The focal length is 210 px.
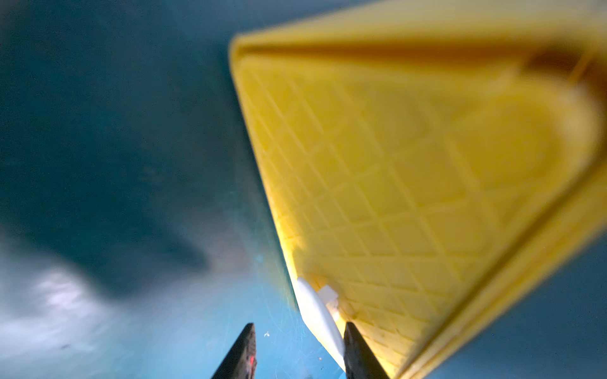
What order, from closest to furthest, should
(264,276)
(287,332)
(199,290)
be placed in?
(199,290), (264,276), (287,332)

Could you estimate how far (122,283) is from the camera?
0.069 meters

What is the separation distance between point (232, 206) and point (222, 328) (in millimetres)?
71

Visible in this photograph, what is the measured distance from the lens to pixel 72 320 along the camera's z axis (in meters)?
0.063

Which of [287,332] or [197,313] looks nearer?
[197,313]

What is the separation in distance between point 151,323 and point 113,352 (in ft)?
0.045

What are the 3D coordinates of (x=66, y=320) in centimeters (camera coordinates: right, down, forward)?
(-6.9, 3.3, 6.2)

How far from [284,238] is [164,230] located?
0.051m

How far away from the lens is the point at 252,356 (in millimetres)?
82

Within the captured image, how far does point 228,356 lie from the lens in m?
0.071

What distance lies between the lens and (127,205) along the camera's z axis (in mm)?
60

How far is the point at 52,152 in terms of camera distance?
0.046 meters

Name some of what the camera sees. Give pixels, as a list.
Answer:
- white handle (315, 311)

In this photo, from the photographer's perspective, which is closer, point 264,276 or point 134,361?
point 134,361

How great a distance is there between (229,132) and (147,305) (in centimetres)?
6.6

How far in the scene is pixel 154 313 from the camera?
0.082m

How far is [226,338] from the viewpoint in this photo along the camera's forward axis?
122 millimetres

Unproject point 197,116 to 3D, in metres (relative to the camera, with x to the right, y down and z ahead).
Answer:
(-0.030, -0.023, 0.062)
